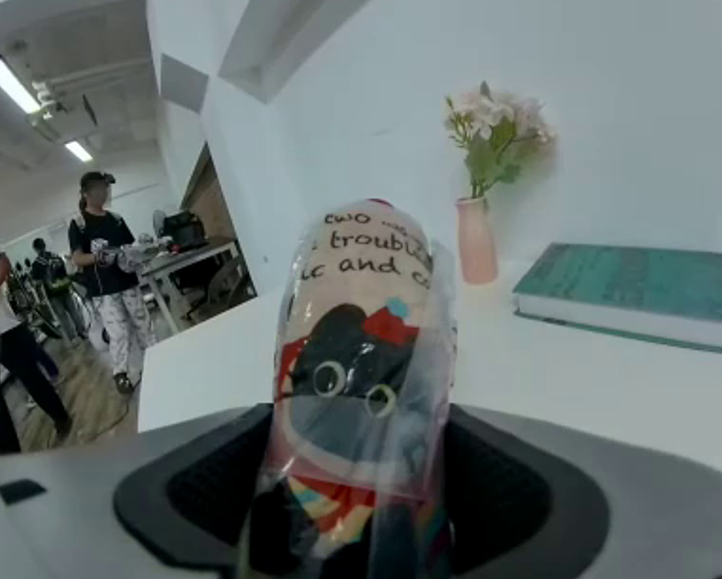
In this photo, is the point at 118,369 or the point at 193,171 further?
the point at 193,171

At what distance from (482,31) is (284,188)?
34.20 inches

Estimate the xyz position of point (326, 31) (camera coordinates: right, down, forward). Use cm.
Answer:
(-8.4, -64.8, 55.2)

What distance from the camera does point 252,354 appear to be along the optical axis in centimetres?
40.2

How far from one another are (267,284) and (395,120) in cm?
85.9

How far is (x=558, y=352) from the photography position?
0.251 m

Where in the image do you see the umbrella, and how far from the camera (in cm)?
(360,398), 8.3 cm

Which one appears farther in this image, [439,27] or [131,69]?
[131,69]

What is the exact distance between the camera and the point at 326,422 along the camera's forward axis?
8.1cm

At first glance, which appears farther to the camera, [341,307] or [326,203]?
[326,203]

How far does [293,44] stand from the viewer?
66.3 cm

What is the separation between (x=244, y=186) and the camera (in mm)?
961

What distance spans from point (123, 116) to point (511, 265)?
5413 millimetres

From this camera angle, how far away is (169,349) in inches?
19.00

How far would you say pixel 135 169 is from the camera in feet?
12.825

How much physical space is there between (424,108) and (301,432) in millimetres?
571

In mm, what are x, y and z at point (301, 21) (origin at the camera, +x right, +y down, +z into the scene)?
(-162, -746, 592)

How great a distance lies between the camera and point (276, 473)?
79mm
